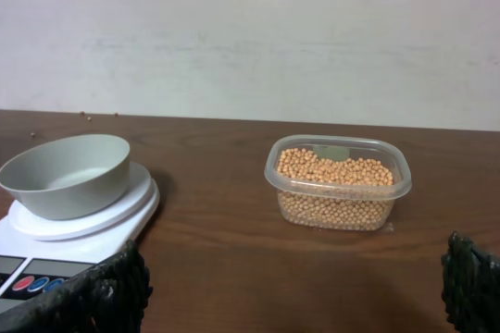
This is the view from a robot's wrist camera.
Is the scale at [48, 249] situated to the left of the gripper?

Yes.

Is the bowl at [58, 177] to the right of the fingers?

No.

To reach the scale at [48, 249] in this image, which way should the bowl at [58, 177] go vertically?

Down.

